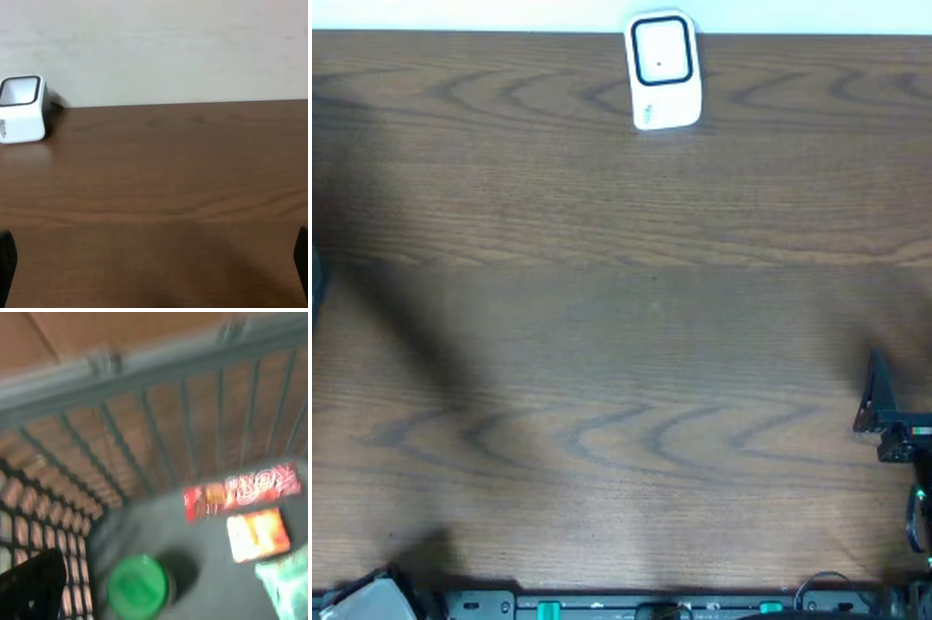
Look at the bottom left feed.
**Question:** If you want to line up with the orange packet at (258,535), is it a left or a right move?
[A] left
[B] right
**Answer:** [B] right

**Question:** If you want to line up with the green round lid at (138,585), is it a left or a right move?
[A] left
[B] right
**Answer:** [A] left

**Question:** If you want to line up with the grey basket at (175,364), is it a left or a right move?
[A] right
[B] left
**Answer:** [B] left

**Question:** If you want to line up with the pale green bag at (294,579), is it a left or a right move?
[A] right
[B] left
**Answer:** [A] right

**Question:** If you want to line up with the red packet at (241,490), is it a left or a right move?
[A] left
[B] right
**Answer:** [B] right

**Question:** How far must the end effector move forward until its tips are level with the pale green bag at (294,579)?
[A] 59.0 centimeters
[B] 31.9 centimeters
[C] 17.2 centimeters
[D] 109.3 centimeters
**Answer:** [C] 17.2 centimeters

